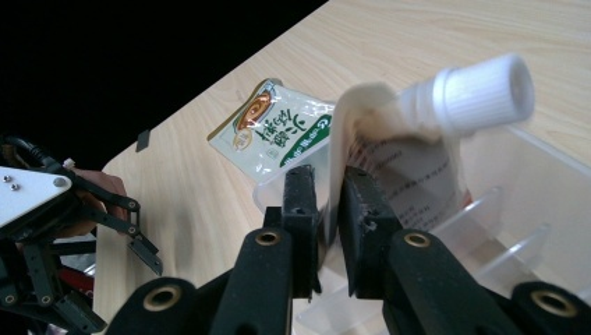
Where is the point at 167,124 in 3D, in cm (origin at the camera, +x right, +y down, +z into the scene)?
(-20.0, -6.7, 47.5)

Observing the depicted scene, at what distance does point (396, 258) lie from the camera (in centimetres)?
6.5

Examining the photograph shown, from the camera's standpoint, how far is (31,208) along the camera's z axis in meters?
0.199

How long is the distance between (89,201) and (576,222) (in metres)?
0.330

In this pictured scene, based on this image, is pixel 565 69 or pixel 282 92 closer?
pixel 565 69

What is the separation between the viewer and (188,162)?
0.389m

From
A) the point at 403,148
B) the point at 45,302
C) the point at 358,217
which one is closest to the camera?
the point at 358,217

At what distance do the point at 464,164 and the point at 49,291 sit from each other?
0.993 ft

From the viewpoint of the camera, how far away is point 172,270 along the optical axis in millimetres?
294

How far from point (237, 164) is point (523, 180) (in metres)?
0.266

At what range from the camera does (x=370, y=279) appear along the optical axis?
0.075 metres

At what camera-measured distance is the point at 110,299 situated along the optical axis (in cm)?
30.6

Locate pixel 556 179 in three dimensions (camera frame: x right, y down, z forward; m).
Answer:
(0.110, 0.005, 0.126)

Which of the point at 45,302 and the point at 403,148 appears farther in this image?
the point at 45,302

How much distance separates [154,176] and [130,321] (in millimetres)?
392

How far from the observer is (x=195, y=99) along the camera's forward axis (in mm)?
481

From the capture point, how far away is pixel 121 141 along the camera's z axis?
2.389ft

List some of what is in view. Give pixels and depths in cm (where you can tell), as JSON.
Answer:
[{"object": "spouted pouch", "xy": [410, 152], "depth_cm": 11.3}, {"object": "bin", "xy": [530, 231]}]
